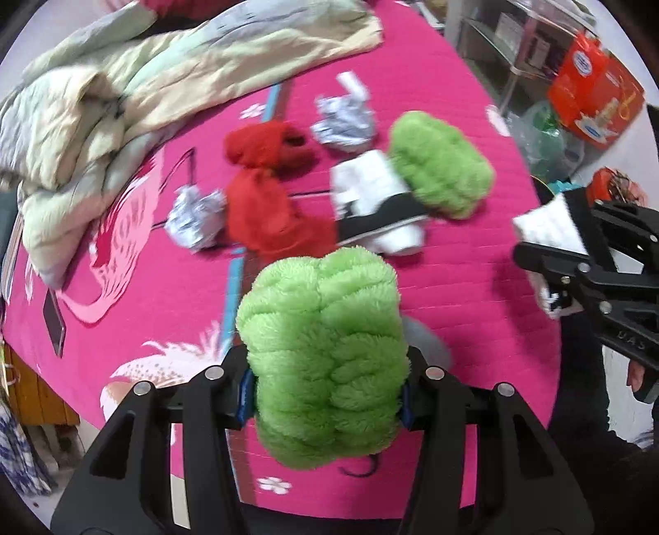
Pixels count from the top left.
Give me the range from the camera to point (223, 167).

26.0 centimetres

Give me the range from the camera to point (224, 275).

22.0 centimetres

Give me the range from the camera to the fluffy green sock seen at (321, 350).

7.8 centimetres

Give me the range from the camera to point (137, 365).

21.0 centimetres

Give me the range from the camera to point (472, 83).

25.9 centimetres

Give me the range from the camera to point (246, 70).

26.9 centimetres

